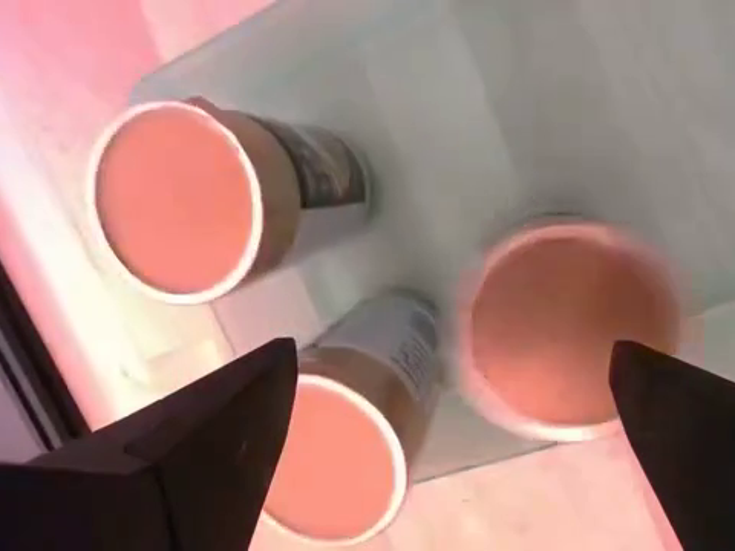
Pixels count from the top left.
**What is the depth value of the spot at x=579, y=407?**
~0.122 metres

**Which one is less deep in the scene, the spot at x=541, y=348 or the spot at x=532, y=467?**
the spot at x=541, y=348

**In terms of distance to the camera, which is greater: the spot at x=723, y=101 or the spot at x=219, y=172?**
the spot at x=723, y=101

